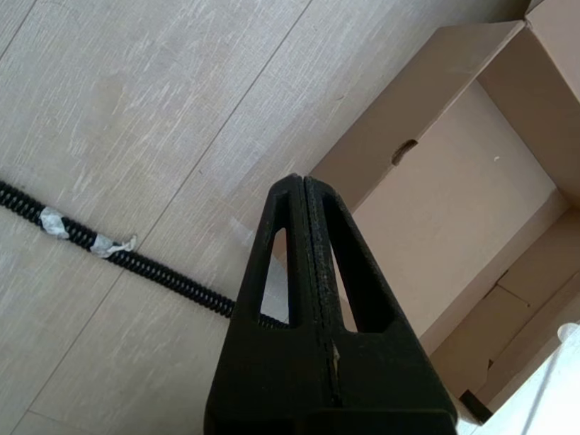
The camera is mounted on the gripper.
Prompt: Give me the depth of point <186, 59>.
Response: 340 millimetres

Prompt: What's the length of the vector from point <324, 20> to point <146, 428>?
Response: 410 millimetres

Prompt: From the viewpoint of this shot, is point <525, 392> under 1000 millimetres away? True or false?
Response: True

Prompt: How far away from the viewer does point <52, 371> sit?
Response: 387 millimetres

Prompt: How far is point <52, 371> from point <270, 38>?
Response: 336 millimetres

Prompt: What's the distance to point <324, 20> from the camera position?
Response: 369 millimetres

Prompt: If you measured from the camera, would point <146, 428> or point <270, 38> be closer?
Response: Point <270, 38>

